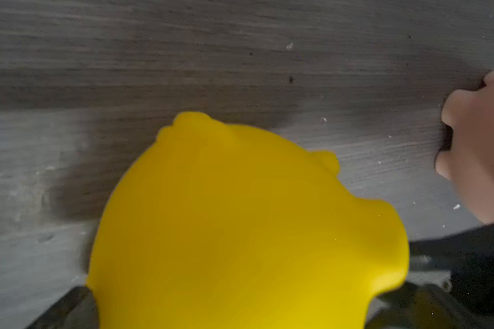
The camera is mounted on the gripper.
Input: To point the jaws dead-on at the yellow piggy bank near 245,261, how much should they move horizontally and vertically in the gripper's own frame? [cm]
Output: Before approaching the yellow piggy bank near 245,261, the arm must first move 0.1 centimeters to the left and 2.2 centimeters up.
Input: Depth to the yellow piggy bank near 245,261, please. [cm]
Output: The yellow piggy bank near 245,261 lies at roughly 8.1 centimeters from the camera.
